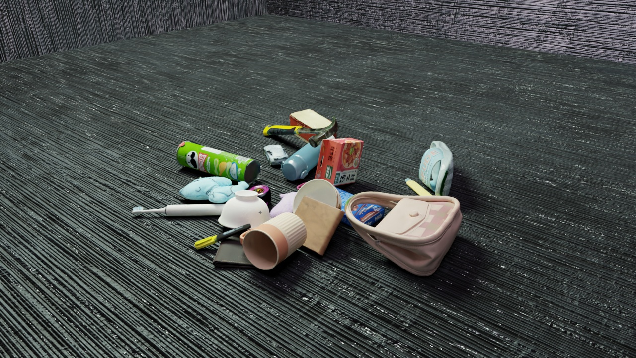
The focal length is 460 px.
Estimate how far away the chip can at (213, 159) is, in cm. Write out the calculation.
Opposite edges: (176, 150), (259, 173)
True size across the line of sight ≈ 22.8 cm
Apparent size = sqrt((259 - 176)^2 + (173 - 150)^2) = 86 px
Distance = focal length * true size / apparent size = 460 * 22.8 / 86 = 122.0 cm
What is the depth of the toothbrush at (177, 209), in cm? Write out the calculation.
Opposite edges: (132, 211), (222, 209)
True size across the line of sight ≈ 20.7 cm
Apparent size = sqrt((222 - 132)^2 + (211 - 209)^2) = 90 px
Distance = focal length * true size / apparent size = 460 * 20.7 / 90 = 105.8 cm
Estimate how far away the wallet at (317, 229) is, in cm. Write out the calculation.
Opposite edges: (325, 203), (303, 246)
True size across the line of sight ≈ 10.0 cm
Apparent size = sqrt((325 - 303)^2 + (246 - 203)^2) = 48 px
Distance = focal length * true size / apparent size = 460 * 10.0 / 48 = 95.8 cm
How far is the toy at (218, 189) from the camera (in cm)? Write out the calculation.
Opposite edges: (179, 193), (248, 185)
True size across the line of sight ≈ 17.0 cm
Apparent size = sqrt((248 - 179)^2 + (193 - 185)^2) = 69 px
Distance = focal length * true size / apparent size = 460 * 17.0 / 69 = 113.3 cm
